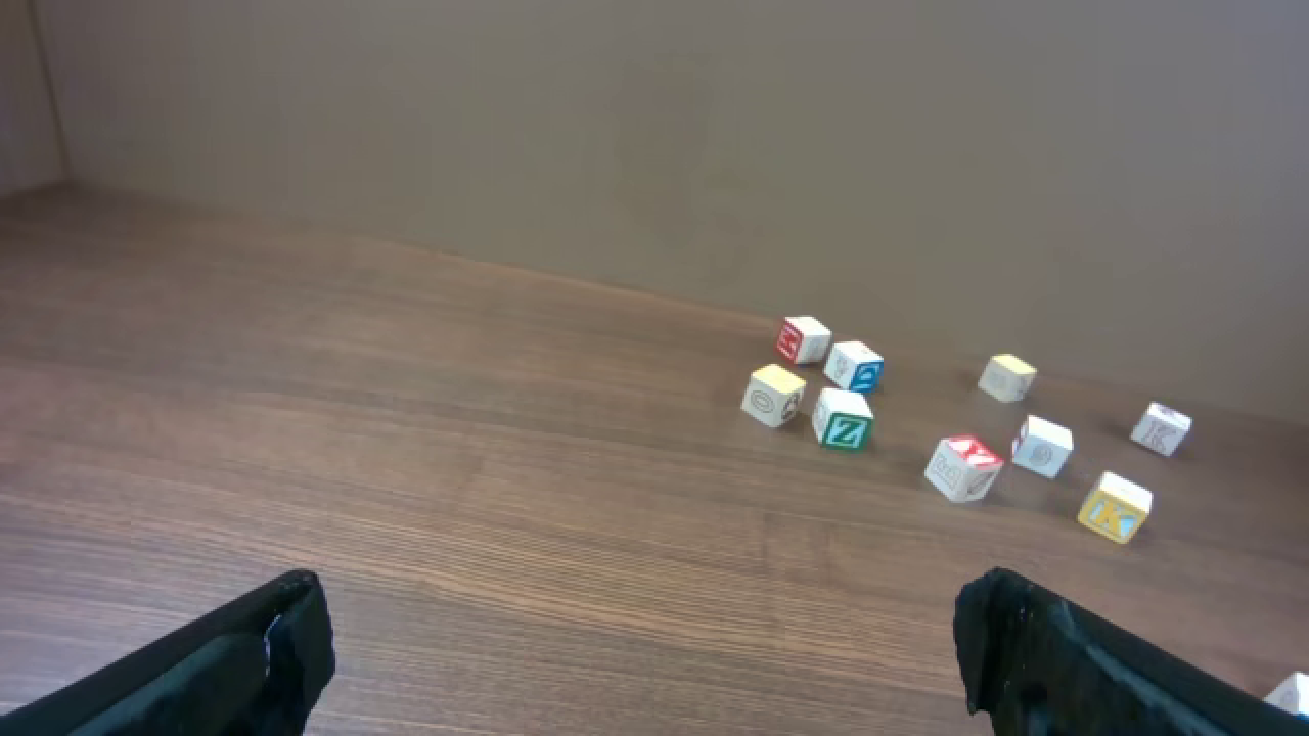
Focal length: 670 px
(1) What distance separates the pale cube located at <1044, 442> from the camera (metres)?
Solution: 0.472 metres
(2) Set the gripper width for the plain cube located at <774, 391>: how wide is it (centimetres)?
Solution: 3.7 centimetres
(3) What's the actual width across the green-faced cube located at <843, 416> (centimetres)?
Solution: 3.9 centimetres
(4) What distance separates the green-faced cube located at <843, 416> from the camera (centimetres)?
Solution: 44.7 centimetres
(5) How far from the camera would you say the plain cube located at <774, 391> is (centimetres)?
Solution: 46.0 centimetres
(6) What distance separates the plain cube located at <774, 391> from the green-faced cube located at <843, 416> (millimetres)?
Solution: 49 millimetres
